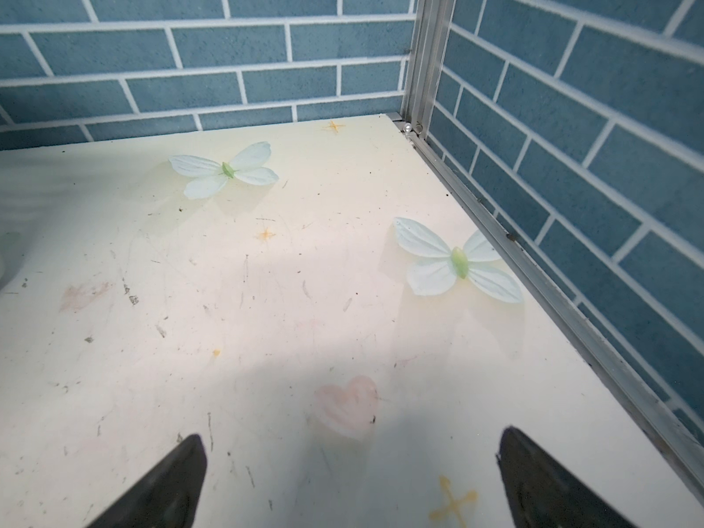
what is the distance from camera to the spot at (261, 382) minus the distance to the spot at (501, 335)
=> -3.2 centimeters
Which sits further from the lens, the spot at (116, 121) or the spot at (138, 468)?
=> the spot at (116, 121)
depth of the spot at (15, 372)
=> 16.7 centimeters
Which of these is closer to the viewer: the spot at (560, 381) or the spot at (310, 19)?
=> the spot at (560, 381)
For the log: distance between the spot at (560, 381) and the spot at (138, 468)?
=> 24.0 centimeters
